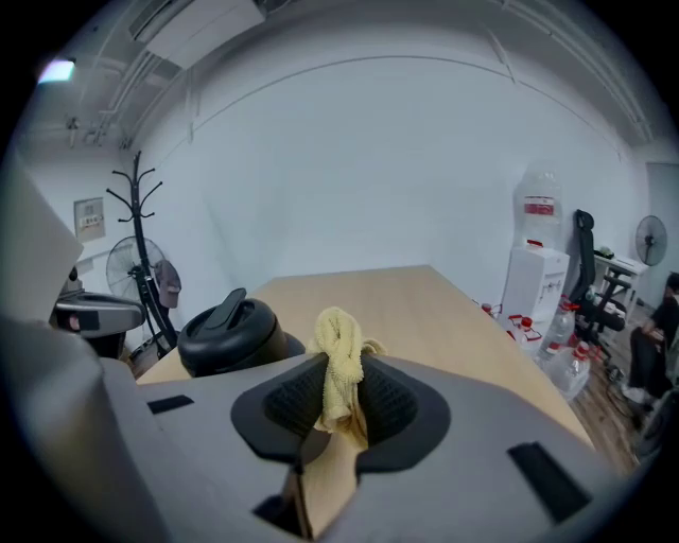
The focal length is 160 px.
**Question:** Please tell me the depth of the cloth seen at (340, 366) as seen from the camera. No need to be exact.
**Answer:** about 102 millimetres

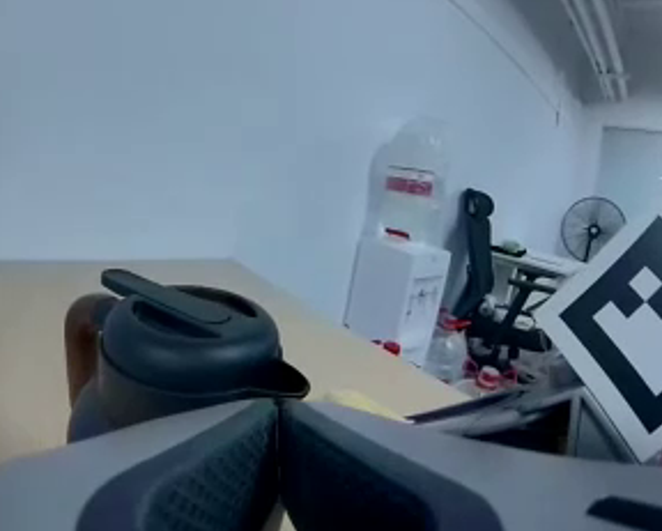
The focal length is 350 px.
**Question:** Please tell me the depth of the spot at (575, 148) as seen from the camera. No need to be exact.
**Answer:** about 4149 millimetres

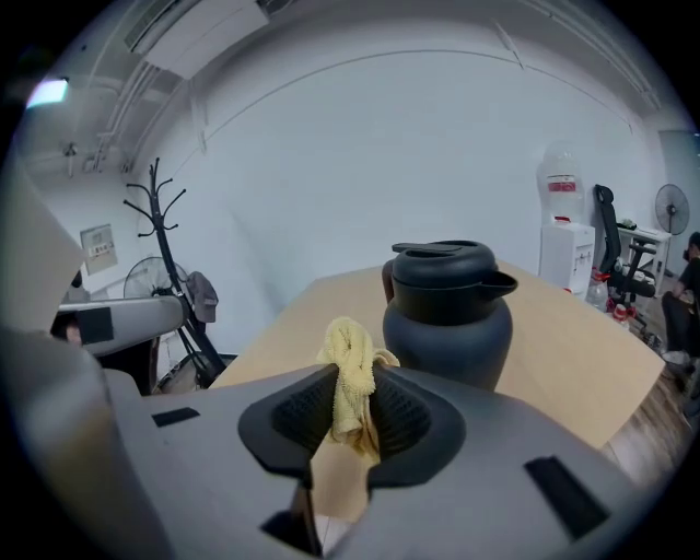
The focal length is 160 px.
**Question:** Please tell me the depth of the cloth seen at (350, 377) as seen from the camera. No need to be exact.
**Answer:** about 102 millimetres

